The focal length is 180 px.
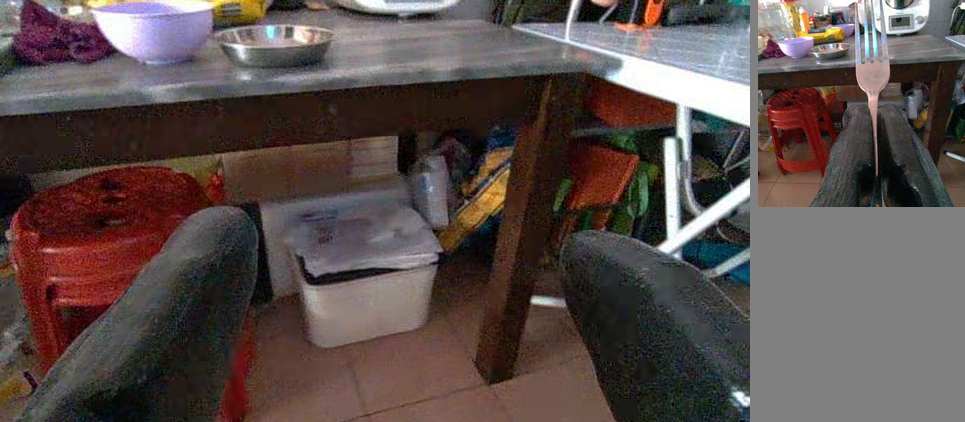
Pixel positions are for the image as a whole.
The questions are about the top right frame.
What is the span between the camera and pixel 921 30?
0.96 meters

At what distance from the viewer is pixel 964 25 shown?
36.87 inches

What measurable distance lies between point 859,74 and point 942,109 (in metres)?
0.64

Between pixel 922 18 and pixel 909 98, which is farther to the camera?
pixel 909 98

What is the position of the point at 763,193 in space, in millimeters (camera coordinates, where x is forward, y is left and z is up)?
(967, 553, -509)

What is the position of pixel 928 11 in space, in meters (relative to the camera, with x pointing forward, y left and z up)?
(0.857, -0.327, 0.450)

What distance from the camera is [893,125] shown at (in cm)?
7.5

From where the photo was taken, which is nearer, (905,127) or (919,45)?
(905,127)

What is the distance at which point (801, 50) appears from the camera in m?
0.65

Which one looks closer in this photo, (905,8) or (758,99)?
(905,8)

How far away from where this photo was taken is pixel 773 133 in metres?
0.93

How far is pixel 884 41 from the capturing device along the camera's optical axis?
0.12 meters

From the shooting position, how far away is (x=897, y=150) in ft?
0.21

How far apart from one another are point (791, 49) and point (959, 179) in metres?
1.05

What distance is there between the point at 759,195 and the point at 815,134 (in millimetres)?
484

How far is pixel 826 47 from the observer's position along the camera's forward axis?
693 millimetres

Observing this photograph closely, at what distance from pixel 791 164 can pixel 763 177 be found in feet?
0.83

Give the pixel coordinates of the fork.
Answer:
[872, 64]
